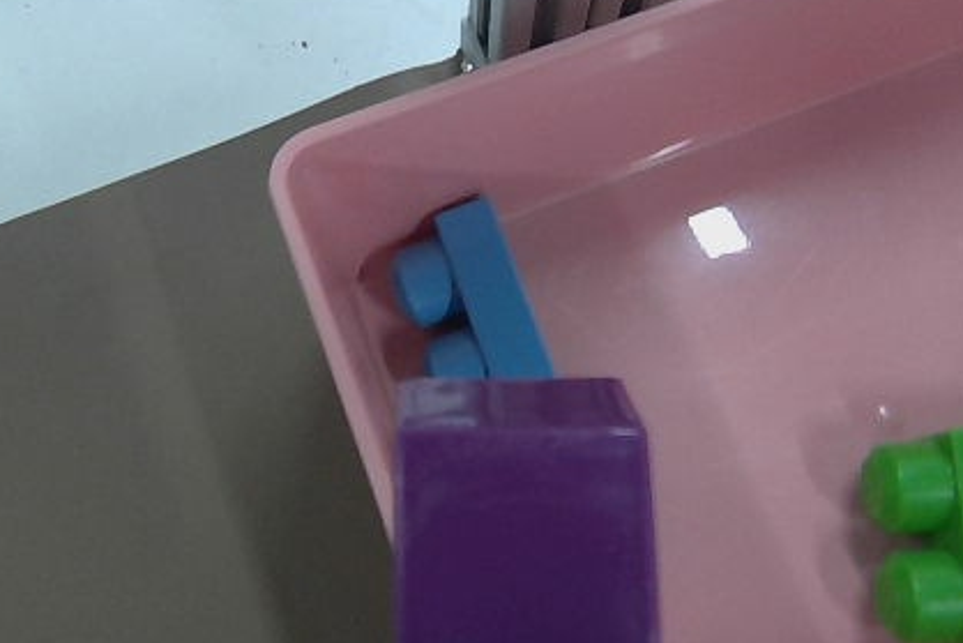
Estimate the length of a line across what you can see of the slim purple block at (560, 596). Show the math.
Real size: about 2.9 cm
Opposite edges: (399, 596), (657, 596)
Apparent size = 657 - 399 = 258 px
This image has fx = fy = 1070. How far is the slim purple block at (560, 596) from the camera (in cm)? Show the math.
Distance = focal length * real size / apparent size = 1070 * 2.9 / 258 = 12.0 cm
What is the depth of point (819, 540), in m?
0.345
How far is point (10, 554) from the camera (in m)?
0.350
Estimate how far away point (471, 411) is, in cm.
12.6
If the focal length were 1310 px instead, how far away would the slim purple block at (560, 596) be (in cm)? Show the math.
Distance = focal length * real size / apparent size = 1310 * 2.9 / 258 = 14.7 cm
